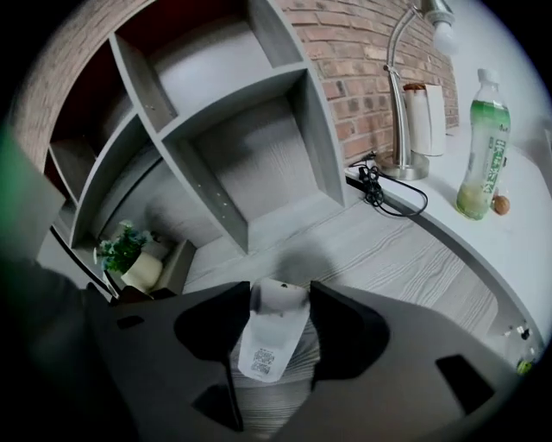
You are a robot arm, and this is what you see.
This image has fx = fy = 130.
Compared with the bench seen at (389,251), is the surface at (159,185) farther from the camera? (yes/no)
yes

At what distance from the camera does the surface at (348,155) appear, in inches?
Its depth is about 14 in.

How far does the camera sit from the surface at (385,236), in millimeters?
181 mm or so.

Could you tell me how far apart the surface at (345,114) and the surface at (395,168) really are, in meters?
It's about 0.20 m.

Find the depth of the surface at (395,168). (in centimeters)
25 cm or so.

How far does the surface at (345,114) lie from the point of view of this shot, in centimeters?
The surface at (345,114) sits about 29 cm away.

